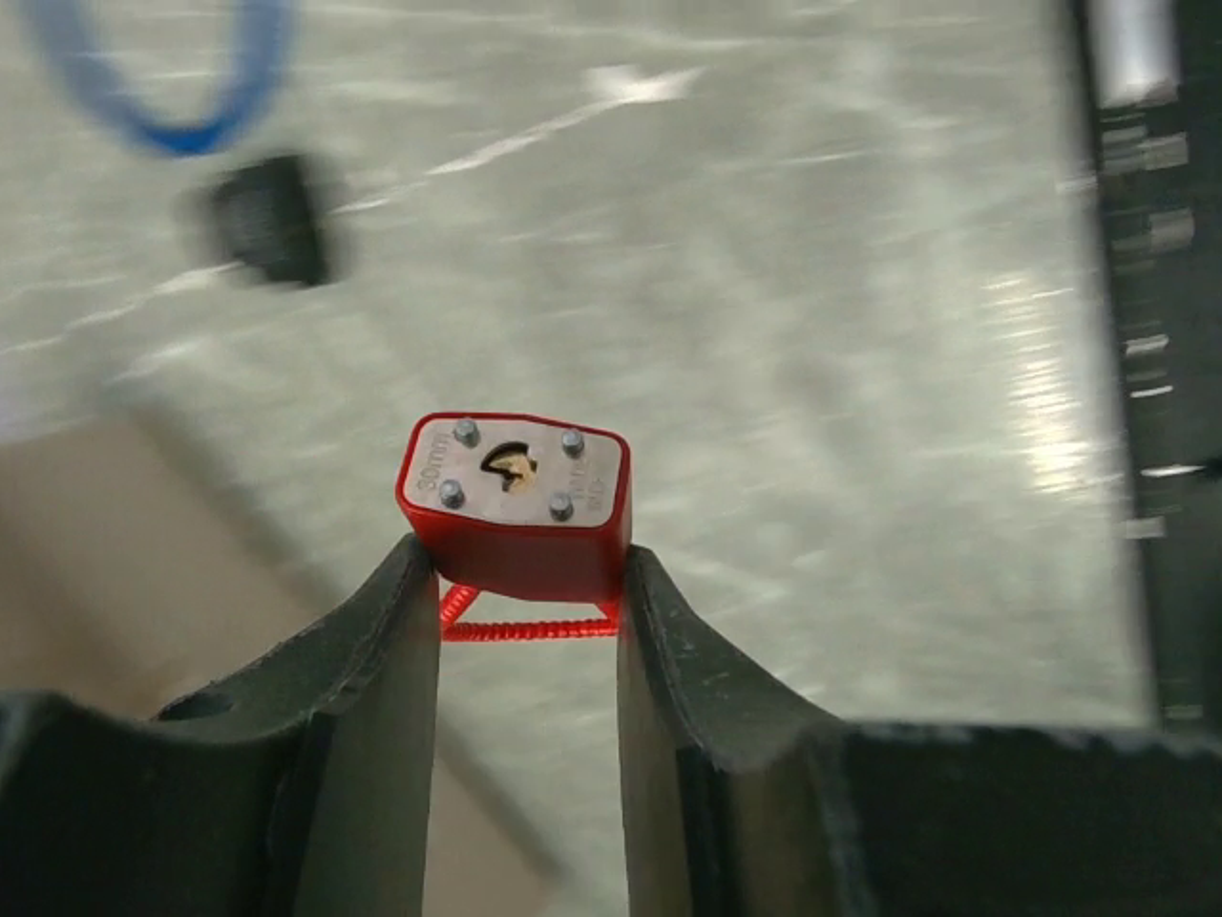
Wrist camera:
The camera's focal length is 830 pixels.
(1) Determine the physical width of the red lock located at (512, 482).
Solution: Close to 34 millimeters.
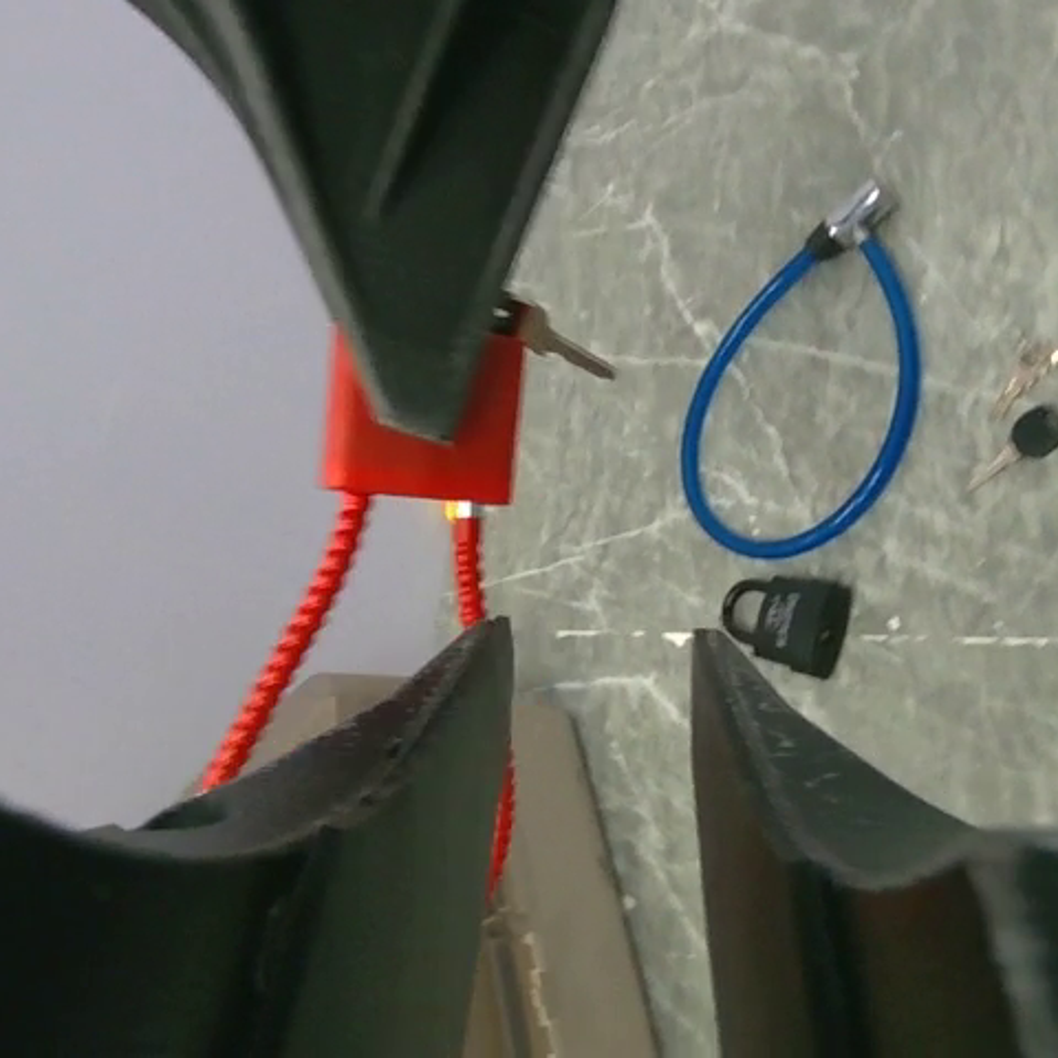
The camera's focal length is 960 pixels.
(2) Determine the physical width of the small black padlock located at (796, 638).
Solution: Close to 50 millimeters.
